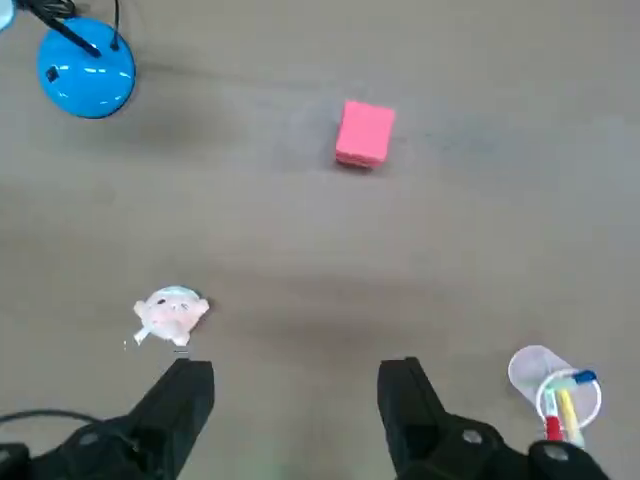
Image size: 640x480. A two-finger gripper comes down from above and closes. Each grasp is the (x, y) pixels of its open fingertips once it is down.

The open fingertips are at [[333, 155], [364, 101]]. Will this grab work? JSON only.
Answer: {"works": true}

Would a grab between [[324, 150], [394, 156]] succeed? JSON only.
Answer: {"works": true}

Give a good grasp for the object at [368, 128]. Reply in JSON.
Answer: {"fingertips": [[331, 128], [393, 140]]}

